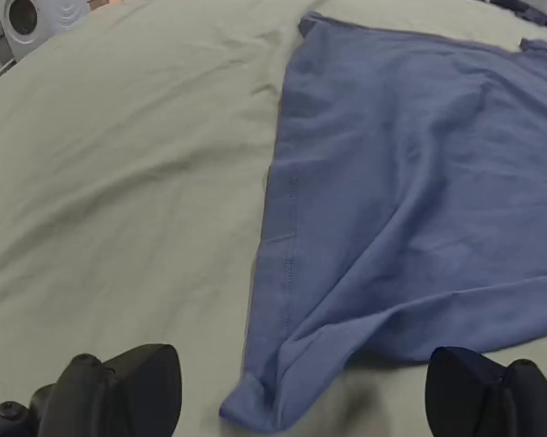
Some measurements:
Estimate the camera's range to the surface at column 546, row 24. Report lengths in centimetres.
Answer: approximately 63.0 centimetres
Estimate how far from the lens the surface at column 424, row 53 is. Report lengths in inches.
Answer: approximately 13.5 inches
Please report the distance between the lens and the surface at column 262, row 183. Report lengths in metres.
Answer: approximately 0.204 metres
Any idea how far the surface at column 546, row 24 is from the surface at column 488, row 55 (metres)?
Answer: approximately 0.784 metres
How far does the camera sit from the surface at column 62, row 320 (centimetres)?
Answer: approximately 15.2 centimetres
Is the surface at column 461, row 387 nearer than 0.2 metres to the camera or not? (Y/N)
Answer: Y
